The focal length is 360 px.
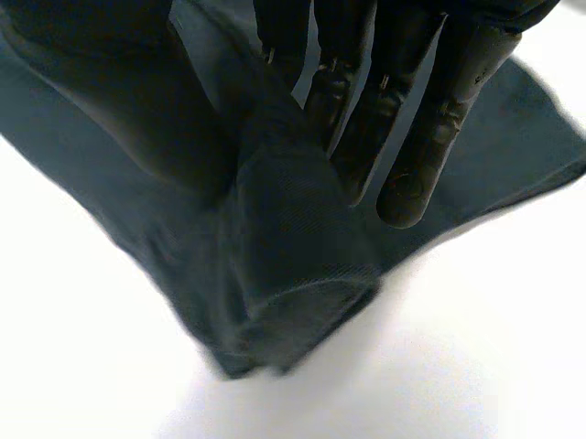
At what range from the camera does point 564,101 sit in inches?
14.96

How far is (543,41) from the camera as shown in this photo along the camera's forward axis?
0.454 m

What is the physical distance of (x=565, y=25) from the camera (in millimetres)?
492

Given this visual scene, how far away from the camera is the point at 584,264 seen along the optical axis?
0.271 m

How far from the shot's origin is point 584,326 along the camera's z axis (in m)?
0.251
